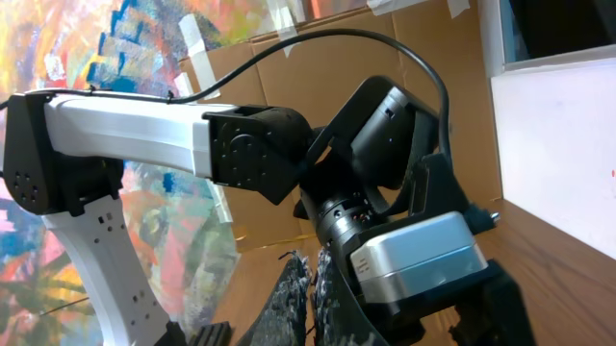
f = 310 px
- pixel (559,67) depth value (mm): 600
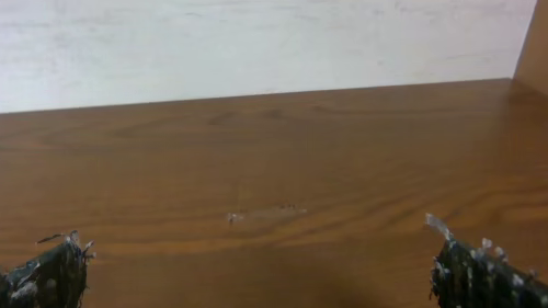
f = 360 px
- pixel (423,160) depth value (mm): 451
